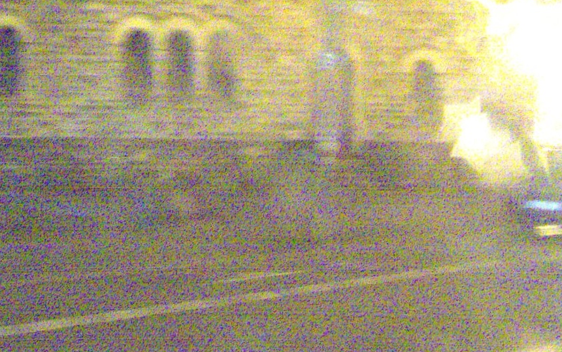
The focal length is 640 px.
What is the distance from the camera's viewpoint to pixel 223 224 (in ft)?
32.9

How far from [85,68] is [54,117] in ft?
4.51

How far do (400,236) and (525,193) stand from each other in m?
2.55

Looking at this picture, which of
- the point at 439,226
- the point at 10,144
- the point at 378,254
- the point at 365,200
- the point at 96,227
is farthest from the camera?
the point at 10,144

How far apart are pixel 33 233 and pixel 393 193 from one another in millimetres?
9509

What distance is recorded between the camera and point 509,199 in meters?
11.3

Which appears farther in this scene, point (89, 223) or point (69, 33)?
point (69, 33)

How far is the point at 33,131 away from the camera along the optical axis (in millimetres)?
14774

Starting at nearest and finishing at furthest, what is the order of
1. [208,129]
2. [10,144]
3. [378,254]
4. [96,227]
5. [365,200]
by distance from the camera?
[378,254]
[96,227]
[365,200]
[10,144]
[208,129]

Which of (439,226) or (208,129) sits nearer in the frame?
(439,226)

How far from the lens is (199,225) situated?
32.9ft

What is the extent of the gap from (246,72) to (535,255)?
9.00 m

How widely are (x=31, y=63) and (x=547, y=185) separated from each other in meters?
11.1

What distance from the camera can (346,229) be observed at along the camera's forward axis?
10.1 m

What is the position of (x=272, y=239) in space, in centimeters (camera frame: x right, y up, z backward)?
(-14, -84, -908)

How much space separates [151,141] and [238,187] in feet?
9.03

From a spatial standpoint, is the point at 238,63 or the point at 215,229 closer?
the point at 215,229

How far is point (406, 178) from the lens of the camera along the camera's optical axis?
16.0 m

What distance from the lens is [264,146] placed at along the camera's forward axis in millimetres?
16229

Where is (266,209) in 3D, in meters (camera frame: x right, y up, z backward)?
(-0.30, -0.57, -11.71)

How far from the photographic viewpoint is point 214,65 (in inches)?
641

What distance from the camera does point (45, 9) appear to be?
14.7 m

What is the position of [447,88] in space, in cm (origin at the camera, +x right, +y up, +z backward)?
(446, 234, -1865)
